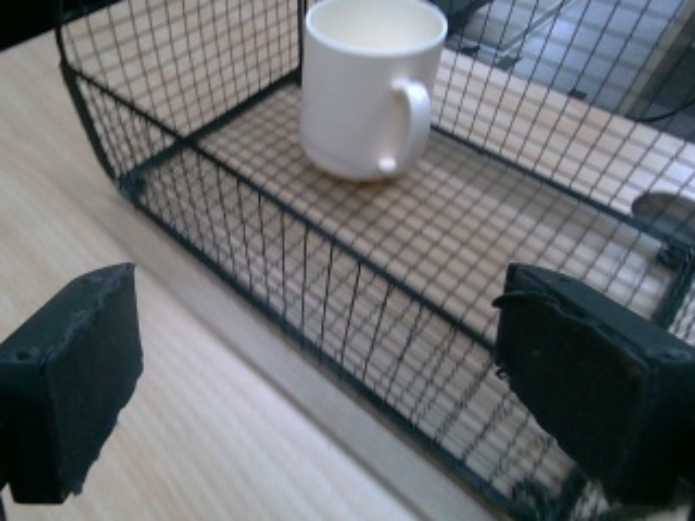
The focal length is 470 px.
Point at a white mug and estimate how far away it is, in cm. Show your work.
Position in the image: (368, 90)
Edge pixels: (303, 85), (431, 92)
Size in the image = sqrt((431 - 303)^2 + (92 - 85)^2) = 128 px
Actual size ≈ 7.6 cm
Depth = focal length * actual size / size in the image = 470 * 7.6 / 128 = 27.9 cm
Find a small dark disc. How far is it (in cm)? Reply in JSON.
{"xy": [678, 218], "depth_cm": 30.0}
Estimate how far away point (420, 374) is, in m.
0.238
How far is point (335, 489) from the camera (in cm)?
21.4
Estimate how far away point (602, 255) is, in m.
0.287
